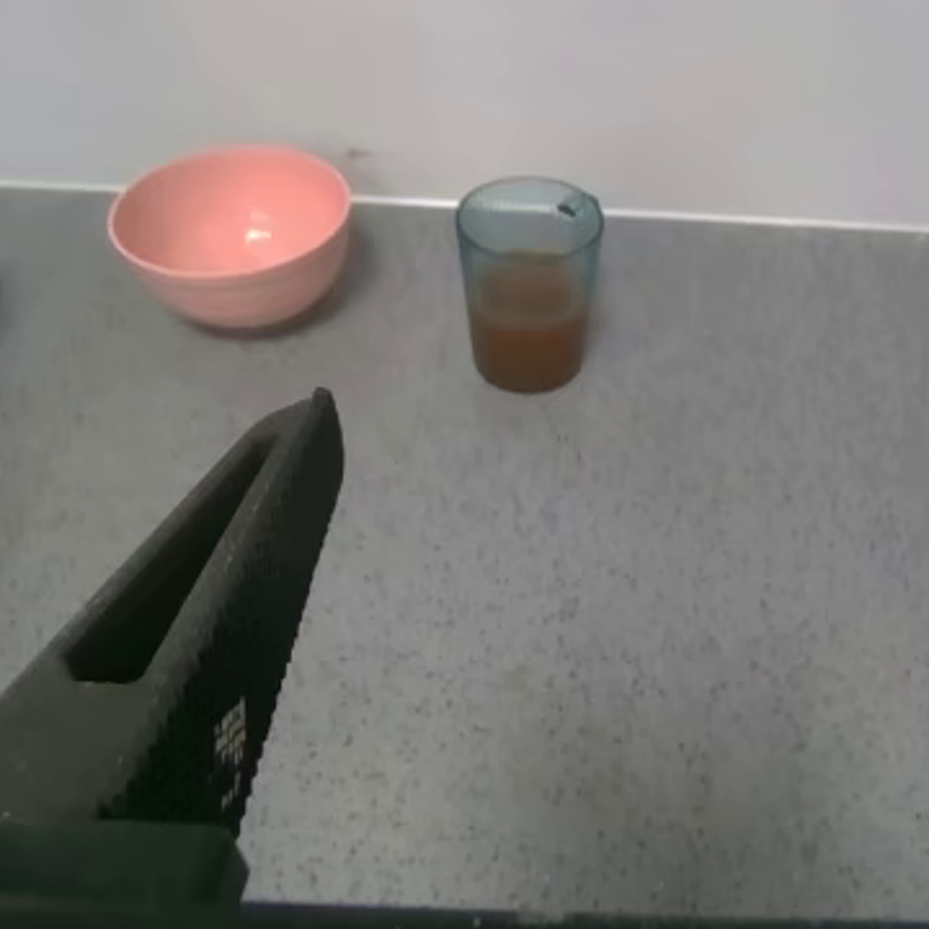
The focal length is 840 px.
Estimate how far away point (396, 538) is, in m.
0.454
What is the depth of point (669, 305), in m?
0.597
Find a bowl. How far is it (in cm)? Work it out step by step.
Location: (233, 233)
Edges: (112, 237), (347, 237)
Size in the image = 347 - 112 = 235 px
True size ~ 14.6 cm
Distance = focal length * true size / size in the image = 840 * 14.6 / 235 = 52.2 cm
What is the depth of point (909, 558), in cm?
46.2
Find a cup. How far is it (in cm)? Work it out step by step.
Location: (527, 285)
Edges: (529, 176), (529, 393)
Size in the image = 393 - 176 = 217 px
True size ~ 13.1 cm
Distance = focal length * true size / size in the image = 840 * 13.1 / 217 = 50.7 cm
